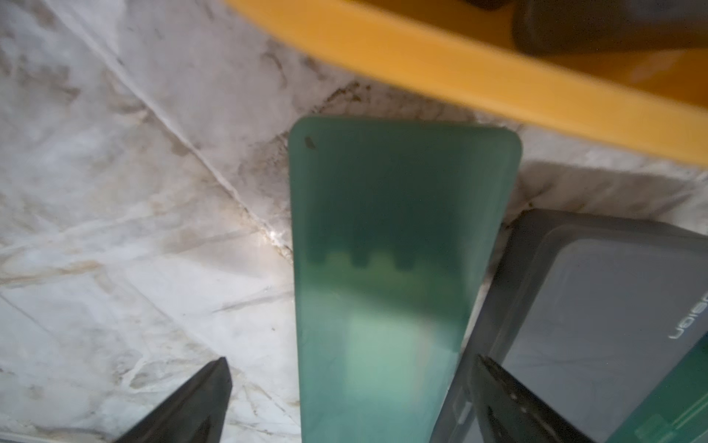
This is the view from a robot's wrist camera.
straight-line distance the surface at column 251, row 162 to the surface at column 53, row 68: 7.4 centimeters
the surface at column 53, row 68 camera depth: 9.0 centimeters
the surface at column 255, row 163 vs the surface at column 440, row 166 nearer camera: the surface at column 440, row 166
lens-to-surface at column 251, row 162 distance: 10.0 centimeters
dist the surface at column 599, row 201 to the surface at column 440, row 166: 7.7 centimeters
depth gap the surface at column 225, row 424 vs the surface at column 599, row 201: 7.6 centimeters
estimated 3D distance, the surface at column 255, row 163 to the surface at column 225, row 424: 17.9 centimeters
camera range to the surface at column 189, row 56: 8.6 centimeters
